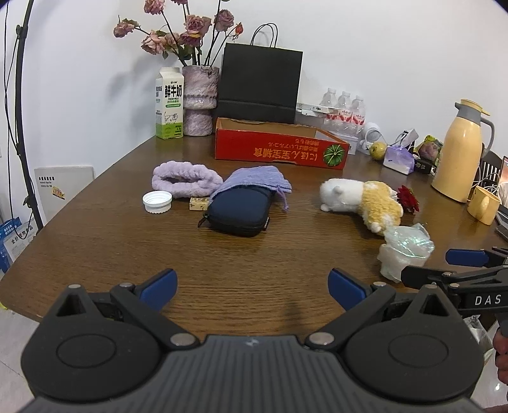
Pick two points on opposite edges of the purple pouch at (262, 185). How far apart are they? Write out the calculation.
True size ≈ 10.2 cm
Edge pixels: (223, 182), (292, 189)
Size in pixels = sqrt((292 - 223)^2 + (189 - 182)^2) = 69 px
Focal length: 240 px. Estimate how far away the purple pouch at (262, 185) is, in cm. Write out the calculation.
Distance = focal length * true size / size in pixels = 240 * 10.2 / 69 = 35.5 cm
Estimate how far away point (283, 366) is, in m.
0.049
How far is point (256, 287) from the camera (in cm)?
20.8
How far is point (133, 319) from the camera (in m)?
0.069
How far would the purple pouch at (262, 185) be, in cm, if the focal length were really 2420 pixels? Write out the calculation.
Distance = focal length * true size / size in pixels = 2420 * 10.2 / 69 = 357.7 cm
